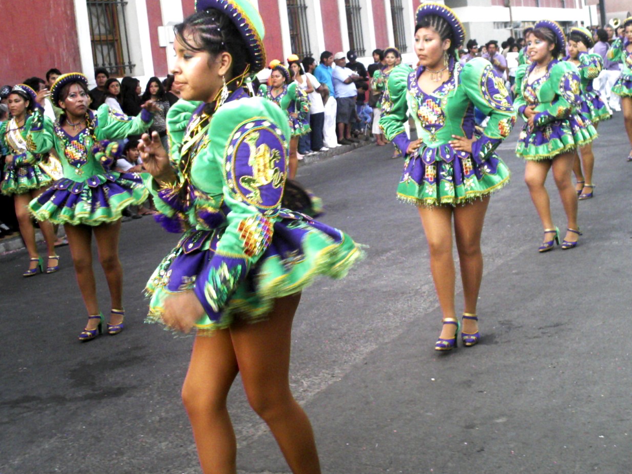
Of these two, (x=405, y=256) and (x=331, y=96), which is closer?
(x=405, y=256)

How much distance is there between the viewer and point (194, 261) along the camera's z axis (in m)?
3.19

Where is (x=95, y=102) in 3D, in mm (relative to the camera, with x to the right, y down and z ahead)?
(-3267, -1985, 14529)

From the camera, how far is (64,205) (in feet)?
22.3

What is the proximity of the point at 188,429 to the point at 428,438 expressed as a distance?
122 cm

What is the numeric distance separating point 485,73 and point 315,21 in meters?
19.1

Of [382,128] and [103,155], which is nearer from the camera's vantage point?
[382,128]

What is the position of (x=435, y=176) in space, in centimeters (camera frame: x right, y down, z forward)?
(70, -36, 571)

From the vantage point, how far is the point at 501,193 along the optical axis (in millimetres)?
11745

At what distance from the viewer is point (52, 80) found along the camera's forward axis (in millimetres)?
14628

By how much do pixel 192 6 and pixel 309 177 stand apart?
4978mm

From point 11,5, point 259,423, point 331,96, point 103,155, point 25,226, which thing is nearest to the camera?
point 259,423

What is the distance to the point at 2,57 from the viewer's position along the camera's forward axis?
1519 centimetres

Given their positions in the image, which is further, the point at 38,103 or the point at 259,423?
the point at 38,103

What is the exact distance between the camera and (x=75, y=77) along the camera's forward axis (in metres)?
7.08

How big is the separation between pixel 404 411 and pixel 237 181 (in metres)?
2.13

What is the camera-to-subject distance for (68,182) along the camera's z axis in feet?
22.7

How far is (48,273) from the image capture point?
9.97m

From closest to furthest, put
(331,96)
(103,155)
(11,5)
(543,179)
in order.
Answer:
(103,155), (543,179), (11,5), (331,96)

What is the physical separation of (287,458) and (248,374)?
1.16ft

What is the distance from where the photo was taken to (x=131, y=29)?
18463 mm

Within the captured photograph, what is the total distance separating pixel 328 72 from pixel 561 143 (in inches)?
518

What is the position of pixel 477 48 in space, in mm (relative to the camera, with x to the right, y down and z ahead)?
(4955, -5793, 29799)
